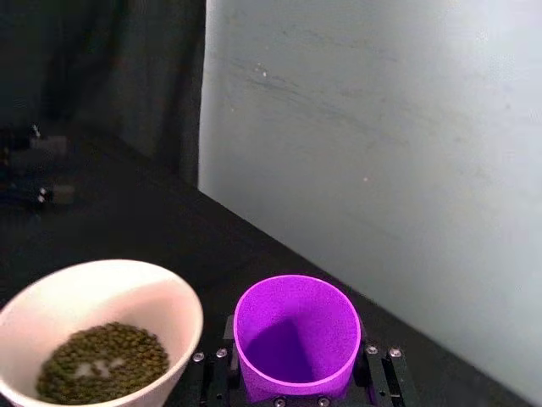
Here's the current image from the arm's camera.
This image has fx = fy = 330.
* **pixel (477, 186) depth from viewpoint (cm):** 58.4
* **pixel (276, 62) depth from viewpoint (cm):** 77.6
* **pixel (113, 207) depth from viewpoint (cm):** 50.0
* **pixel (519, 117) depth from viewpoint (cm):** 52.4
* **pixel (83, 253) depth from viewpoint (cm):** 40.7
* **pixel (158, 38) depth from viewpoint (cm):** 79.8
* **pixel (482, 94) z distance from camera (cm):** 54.7
